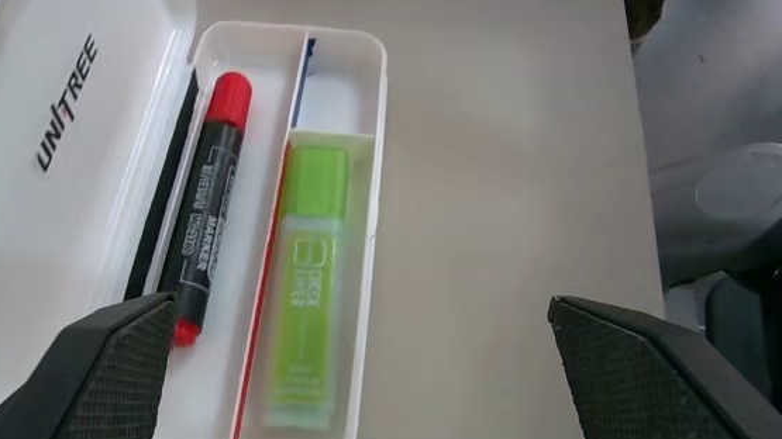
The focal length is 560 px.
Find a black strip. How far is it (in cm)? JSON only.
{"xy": [172, 159], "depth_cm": 23.0}
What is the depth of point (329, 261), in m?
0.20
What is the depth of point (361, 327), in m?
0.20
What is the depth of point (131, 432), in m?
0.08
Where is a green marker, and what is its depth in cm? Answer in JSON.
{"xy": [300, 394], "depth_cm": 18.4}
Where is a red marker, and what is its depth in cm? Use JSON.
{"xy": [192, 261], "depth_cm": 19.9}
